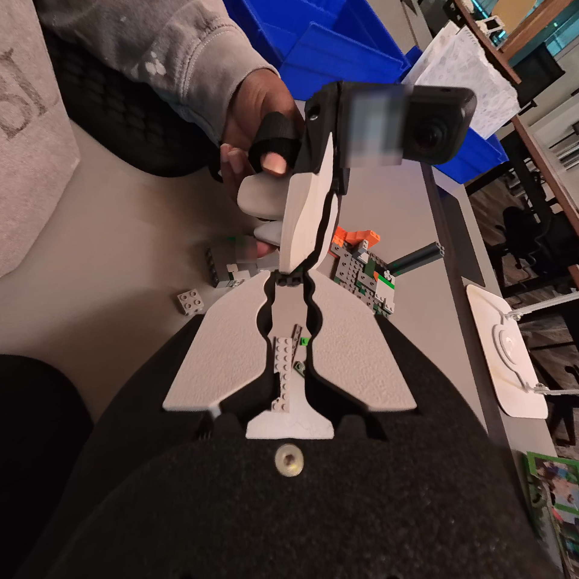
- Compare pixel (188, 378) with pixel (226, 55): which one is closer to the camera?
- Pixel (188, 378).
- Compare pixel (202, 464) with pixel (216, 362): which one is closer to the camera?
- Pixel (202, 464).
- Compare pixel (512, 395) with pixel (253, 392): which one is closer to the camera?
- Pixel (253, 392).
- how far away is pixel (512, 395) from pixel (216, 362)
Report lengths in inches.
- About 21 in.
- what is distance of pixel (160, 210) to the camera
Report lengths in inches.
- About 9 in.
